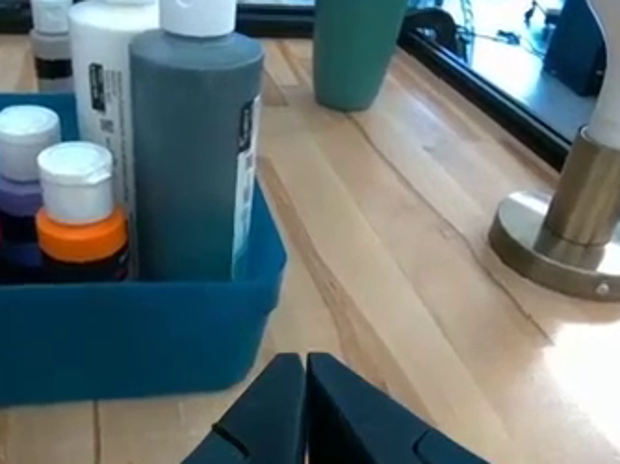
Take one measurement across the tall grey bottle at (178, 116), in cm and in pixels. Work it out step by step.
Actual size ≈ 4.5 cm
Opposite edges: (134, 116), (257, 116)
Apparent size = 257 - 134 = 123 px
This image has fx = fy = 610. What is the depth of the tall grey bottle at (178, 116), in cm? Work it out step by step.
Depth = focal length * actual size / apparent size = 610 * 4.5 / 123 = 22.3 cm
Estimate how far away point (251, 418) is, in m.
0.078
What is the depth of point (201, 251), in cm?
24.6
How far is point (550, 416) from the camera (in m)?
0.273
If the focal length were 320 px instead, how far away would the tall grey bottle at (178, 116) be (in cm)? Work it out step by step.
Depth = focal length * actual size / apparent size = 320 * 4.5 / 123 = 11.7 cm
